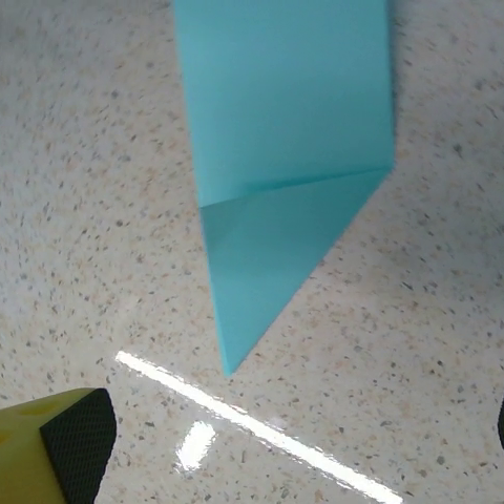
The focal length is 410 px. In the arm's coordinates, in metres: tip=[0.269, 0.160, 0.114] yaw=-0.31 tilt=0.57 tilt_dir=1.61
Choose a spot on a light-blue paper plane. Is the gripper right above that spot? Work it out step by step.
Light-blue paper plane: pixel (289, 89)
Going straight down, the gripper lands at: (355, 344)
Offset right in the image: about -0.027 m
Offset up in the image: about 0.121 m
Image right, in the arm's axes = (cos(yaw), sin(yaw)) = (cos(-0.31), sin(-0.31)) = (0.952, -0.305)
Image up, in the arm's axes = (-sin(yaw), cos(yaw)) = (0.305, 0.952)
Move = offset right * image right + offset up * image up = -0.027 * (0.952, -0.305) + 0.121 * (0.305, 0.952) = (0.011, 0.123) m
Goal = tip + move = (0.269, 0.160) + (0.011, 0.123) = (0.280, 0.283) m
Distance to move = sqrt(0.011^2 + 0.123^2) = 0.123 m
Lined up (within 0.02 m)? 0.123 >= 0.02, so no
